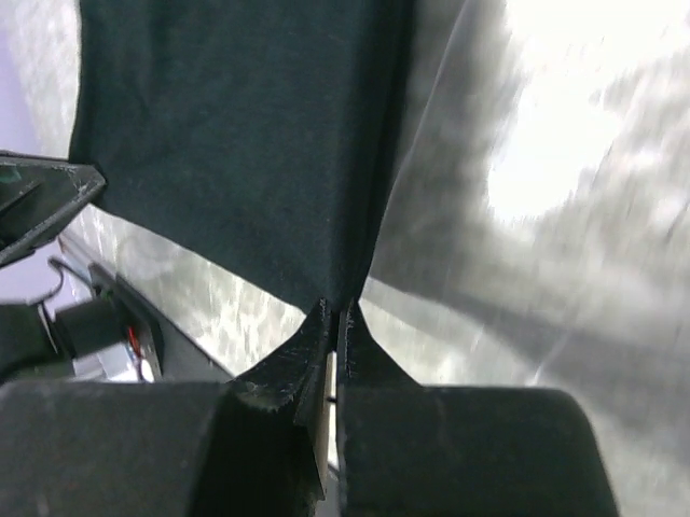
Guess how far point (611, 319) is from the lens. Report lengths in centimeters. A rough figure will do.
12 centimeters
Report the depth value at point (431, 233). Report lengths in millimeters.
152 millimeters
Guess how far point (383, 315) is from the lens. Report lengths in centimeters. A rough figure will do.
18 centimeters
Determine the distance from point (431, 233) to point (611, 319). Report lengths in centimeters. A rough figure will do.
6 centimeters
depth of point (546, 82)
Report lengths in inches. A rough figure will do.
4 inches
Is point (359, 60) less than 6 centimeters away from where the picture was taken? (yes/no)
No
